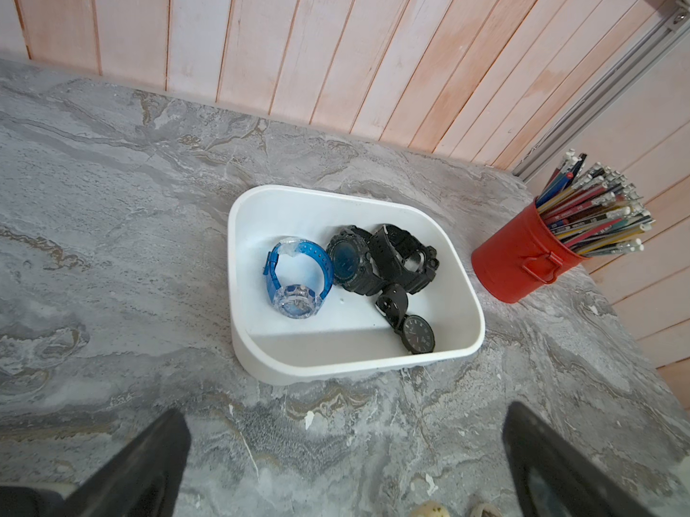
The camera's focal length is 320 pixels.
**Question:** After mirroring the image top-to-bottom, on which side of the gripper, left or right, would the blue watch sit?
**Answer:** Left.

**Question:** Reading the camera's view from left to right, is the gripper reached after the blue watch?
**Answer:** Yes.

